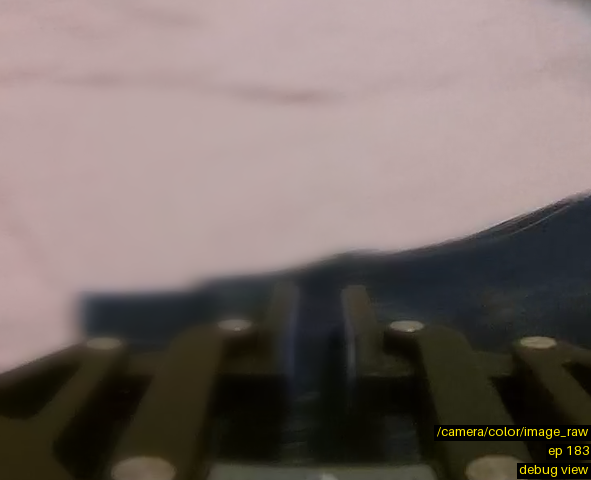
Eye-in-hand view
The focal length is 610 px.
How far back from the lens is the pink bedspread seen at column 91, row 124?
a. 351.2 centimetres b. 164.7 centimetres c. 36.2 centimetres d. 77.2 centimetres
c. 36.2 centimetres
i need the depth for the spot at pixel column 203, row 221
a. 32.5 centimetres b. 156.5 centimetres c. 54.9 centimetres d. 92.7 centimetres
a. 32.5 centimetres
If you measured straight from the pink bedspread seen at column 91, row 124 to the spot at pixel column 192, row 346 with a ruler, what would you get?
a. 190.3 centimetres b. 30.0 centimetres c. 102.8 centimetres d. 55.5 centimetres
b. 30.0 centimetres
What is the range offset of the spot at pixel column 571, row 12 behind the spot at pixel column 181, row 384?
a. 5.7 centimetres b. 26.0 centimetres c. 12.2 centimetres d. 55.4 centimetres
d. 55.4 centimetres
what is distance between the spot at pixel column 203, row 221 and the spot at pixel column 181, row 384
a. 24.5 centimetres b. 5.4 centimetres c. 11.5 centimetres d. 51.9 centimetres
a. 24.5 centimetres
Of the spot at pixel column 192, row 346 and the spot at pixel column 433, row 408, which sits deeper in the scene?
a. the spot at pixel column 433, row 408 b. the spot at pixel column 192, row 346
b. the spot at pixel column 192, row 346
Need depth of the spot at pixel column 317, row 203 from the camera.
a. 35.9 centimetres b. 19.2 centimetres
a. 35.9 centimetres
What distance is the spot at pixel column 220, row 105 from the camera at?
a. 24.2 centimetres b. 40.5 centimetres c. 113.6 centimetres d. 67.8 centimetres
b. 40.5 centimetres
